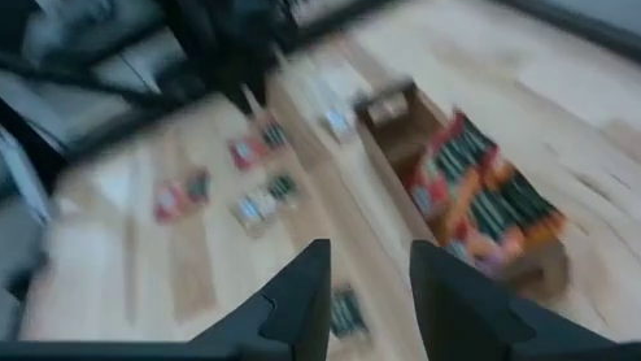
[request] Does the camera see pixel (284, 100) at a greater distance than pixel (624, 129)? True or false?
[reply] True
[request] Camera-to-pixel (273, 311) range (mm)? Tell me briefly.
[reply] Estimated at 68 mm.
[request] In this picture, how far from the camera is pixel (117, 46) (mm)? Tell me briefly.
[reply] Roughly 966 mm from the viewpoint.
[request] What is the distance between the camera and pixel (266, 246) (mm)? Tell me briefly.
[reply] 436 mm or so.
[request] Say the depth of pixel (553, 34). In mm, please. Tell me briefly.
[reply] Depth: 506 mm.
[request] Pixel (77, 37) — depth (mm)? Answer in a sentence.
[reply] I'd say 994 mm.
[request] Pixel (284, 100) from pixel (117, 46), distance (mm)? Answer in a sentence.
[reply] I get 567 mm.
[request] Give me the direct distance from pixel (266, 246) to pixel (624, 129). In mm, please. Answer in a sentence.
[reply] The distance is about 358 mm.
